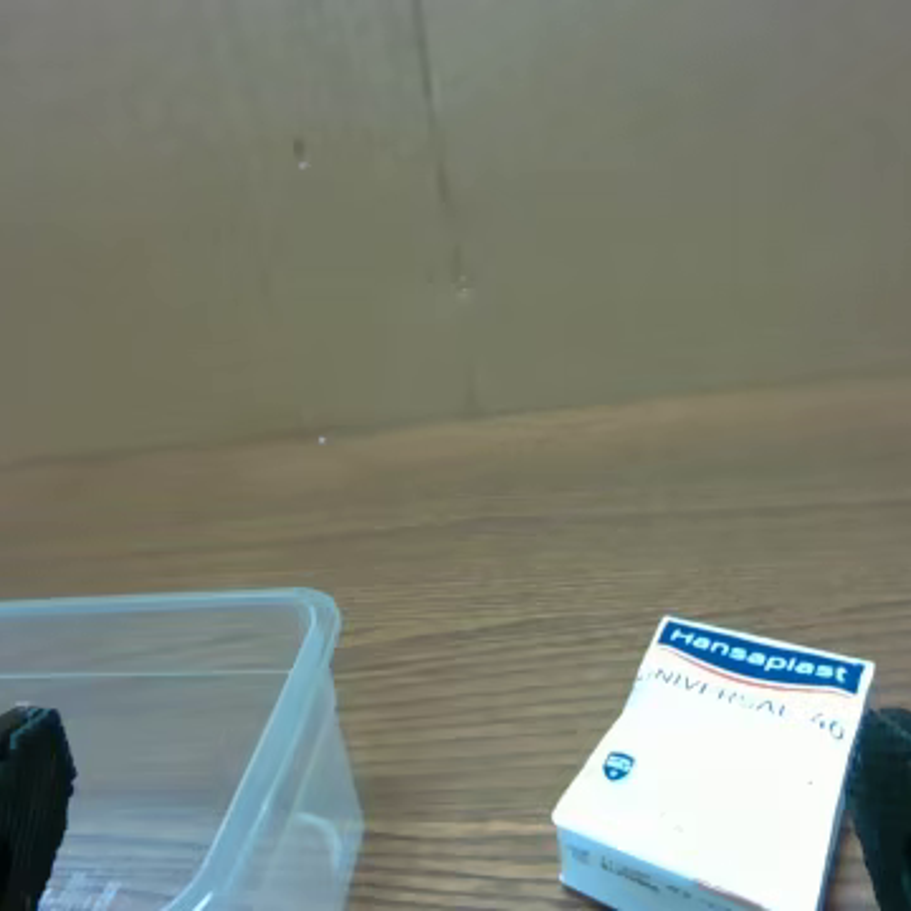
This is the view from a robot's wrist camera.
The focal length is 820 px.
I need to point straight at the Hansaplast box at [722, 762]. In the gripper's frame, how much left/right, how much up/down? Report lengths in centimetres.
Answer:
right: 8.8 cm / down: 13.0 cm
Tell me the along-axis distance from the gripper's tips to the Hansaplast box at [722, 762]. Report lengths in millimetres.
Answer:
127 mm
